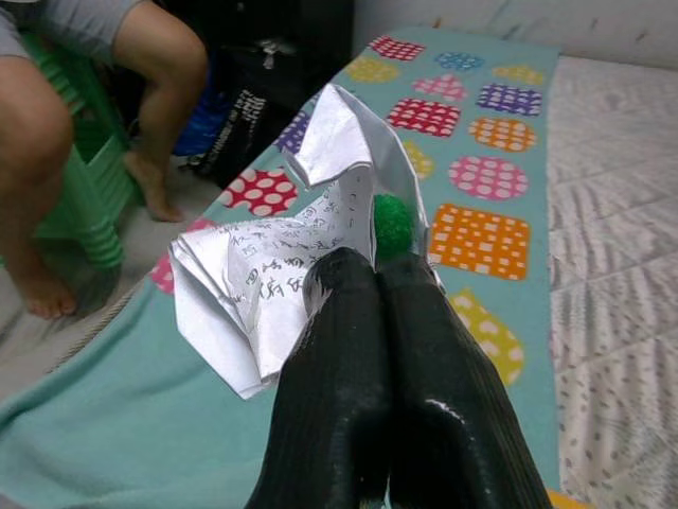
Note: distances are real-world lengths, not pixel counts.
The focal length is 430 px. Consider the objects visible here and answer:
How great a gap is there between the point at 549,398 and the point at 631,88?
3.026 ft

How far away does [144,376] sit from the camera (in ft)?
1.332

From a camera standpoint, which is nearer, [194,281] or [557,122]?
[194,281]

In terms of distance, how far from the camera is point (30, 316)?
3.047 feet

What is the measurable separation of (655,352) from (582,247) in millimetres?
166

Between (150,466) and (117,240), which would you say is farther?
(117,240)

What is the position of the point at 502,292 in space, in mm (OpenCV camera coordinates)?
(193, 48, 509)

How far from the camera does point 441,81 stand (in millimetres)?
963

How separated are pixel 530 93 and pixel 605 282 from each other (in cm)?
57.0

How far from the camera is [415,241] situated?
0.356 ft

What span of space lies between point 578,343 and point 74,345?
52.4 cm

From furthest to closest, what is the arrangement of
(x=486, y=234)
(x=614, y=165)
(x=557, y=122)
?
(x=557, y=122) → (x=614, y=165) → (x=486, y=234)

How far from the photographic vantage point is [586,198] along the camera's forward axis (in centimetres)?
66.1

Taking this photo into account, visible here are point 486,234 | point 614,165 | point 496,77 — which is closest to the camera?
point 486,234

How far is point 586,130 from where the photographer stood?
83.2cm

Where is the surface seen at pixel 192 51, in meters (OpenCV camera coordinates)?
(-0.293, -0.397, 0.845)

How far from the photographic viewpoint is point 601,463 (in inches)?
14.46

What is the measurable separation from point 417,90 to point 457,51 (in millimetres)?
280

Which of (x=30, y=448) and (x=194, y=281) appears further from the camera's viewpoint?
(x=30, y=448)

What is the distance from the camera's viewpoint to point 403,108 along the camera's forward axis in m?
0.857

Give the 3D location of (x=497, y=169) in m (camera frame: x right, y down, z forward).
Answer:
(0.262, -0.138, 0.714)

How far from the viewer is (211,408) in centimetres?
38.5

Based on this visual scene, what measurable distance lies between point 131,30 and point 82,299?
0.584 metres
